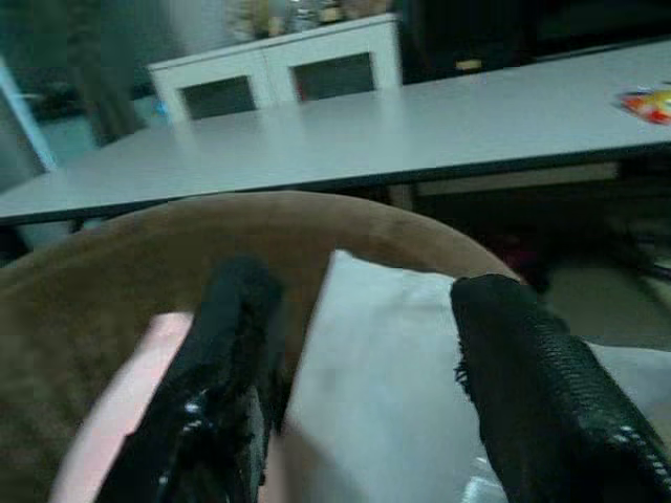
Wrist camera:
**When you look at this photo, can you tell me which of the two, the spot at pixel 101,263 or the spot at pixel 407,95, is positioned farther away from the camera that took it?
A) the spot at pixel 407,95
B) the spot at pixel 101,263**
A

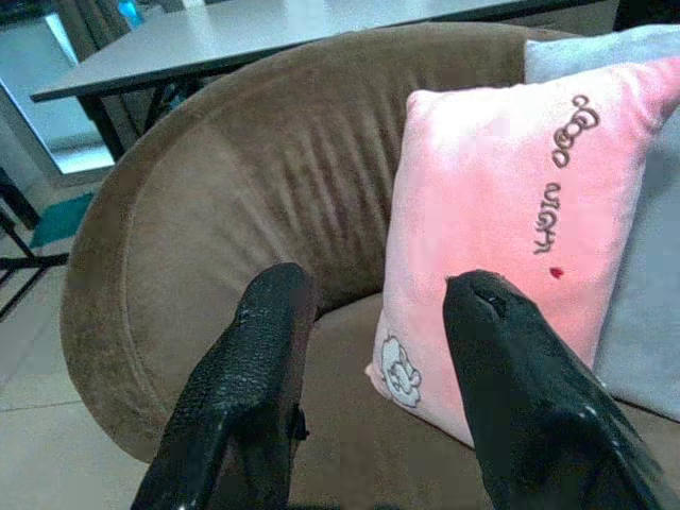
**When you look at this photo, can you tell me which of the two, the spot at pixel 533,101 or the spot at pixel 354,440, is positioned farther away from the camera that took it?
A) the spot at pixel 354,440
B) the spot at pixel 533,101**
A

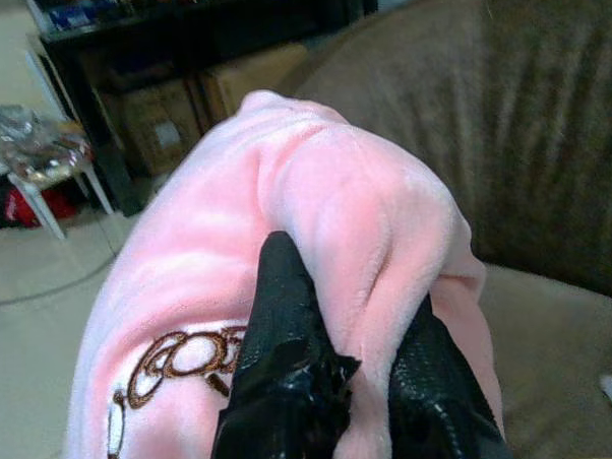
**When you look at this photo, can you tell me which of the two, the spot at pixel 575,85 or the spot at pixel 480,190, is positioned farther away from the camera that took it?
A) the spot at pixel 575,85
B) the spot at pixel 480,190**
B

